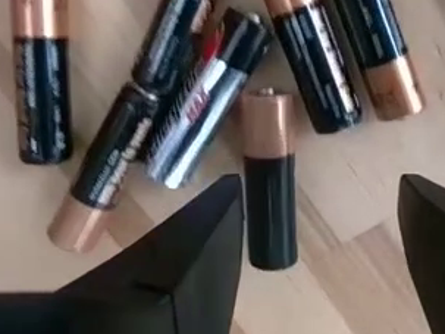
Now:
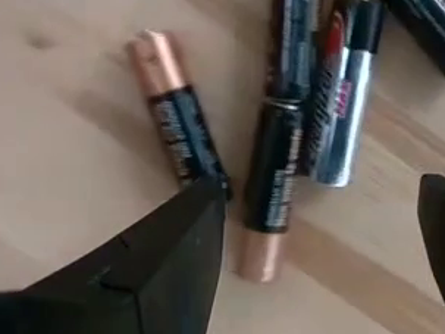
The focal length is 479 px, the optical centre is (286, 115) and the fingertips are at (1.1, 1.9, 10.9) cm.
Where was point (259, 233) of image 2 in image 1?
[80, 203]
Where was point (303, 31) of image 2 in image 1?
[182, 29]
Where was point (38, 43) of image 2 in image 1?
out of view
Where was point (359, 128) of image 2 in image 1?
[206, 139]
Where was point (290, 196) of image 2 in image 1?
[120, 178]
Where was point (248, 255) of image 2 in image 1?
[66, 221]
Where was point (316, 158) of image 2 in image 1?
[156, 152]
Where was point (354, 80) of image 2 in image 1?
[216, 94]
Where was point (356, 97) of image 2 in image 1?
[211, 111]
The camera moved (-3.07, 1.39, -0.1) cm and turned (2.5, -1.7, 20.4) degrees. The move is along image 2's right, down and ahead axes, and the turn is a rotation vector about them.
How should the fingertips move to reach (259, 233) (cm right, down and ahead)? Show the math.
Same point in image 1: (80, 203)
Lens distortion: small
Without the rotation = (80, 203) rotated by (-2.5, 1.7, -20.4) degrees = (141, 287)
Parallax in x = 141 - 259 = -118 px
Pixels from centre = 141 - 286 = -145 px
Depth = (focal length · move right - pixels from centre · move ahead) / parallax = (479 · (-3.07) - (-145) · (-0.1)) / (-118) = (-1470.53 - 14.5) / (-118) = -1485.03 / (-118) = 12.6 cm
Right of the camera = (x - centre x) · depth / focal length = (259 - 286) · 12.6 / 479 = -0.7 cm
Down from the camera = (y - centre y) · depth / focal length = (233 - 115) · 12.6 / 479 = 3.1 cm
Offset = (right, down, depth) - fingertips = (-0.7, 3.1, 12.6) - (1.1, 1.9, 10.9) = (-1.8, 1.2, 1.7) cm
Is that point where the fingertips would close? maybe
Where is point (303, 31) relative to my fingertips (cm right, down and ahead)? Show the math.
Same point in image 1: (182, 29)
Lens distortion: small
Without the rotation = (182, 29) rotated by (-2.5, 1.7, -20.4) degrees = (178, 89)
Parallax in x = 178 - 303 = -125 px
Pixels from centre = 178 - 286 = -108 px
Depth = (focal length · move right - pixels from centre · move ahead) / parallax = (479 · (-3.07) - (-108) · (-0.1)) / (-125) = (-1470.53 - 10.8) / (-125) = -1481.33 / (-125) = 11.9 cm
Right of the camera = (x - centre x) · depth / focal length = (303 - 286) · 11.9 / 479 = 0.4 cm
Down from the camera = (y - centre y) · depth / focal length = (31 - 115) · 11.9 / 479 = -2.1 cm
Offset = (right, down, depth) - fingertips = (0.4, -2.1, 11.9) - (1.1, 1.9, 10.9) = (-0.7, -4.0, 1.0) cm
Is that point where the fingertips would close? no
